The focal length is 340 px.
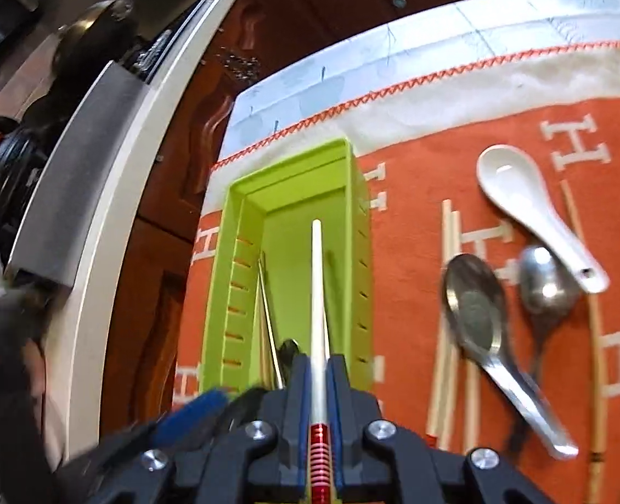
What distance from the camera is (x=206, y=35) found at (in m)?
0.52

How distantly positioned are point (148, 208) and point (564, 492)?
492 mm

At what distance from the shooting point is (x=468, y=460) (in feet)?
0.20

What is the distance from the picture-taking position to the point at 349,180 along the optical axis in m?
0.21

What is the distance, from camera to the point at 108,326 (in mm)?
305

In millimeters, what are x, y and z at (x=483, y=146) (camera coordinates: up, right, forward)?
(79, 125, 213)

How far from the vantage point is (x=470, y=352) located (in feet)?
0.53

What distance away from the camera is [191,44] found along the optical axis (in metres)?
0.48

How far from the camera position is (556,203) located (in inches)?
6.66

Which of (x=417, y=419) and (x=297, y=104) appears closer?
(x=417, y=419)

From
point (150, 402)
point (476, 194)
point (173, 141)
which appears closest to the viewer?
point (476, 194)

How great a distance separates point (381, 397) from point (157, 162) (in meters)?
0.41

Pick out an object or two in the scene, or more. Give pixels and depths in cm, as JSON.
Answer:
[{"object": "white ceramic soup spoon", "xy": [535, 212], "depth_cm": 16.8}]

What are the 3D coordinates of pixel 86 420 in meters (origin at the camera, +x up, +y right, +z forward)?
(-0.165, -0.229, 0.252)

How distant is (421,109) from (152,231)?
0.34 meters

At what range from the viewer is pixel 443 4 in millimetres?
735

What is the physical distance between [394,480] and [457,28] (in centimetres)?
39.1

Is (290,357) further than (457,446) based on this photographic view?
Yes
